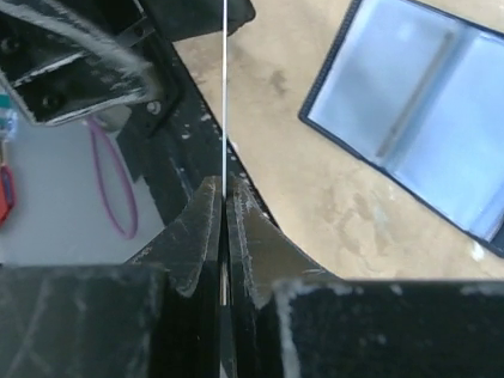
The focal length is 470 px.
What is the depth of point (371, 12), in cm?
29.6
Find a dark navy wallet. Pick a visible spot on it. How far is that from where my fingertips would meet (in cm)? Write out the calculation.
Where the fingertips would meet: at (225, 187), depth ≈ 14.9 cm
Dark navy wallet: at (481, 120), depth ≈ 24.9 cm
Forward = object depth - fingertip depth = 24.9 - 14.9 = 10.0 cm
Right of the fingertips ≈ 13.5 cm
Down from the fingertips ≈ -2.3 cm
Total distance = √(forward² + right² + down²) = √(10.0² + 13.5² + (-2.3)²) = 17.0 cm
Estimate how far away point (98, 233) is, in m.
0.540
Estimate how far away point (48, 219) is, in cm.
64.3
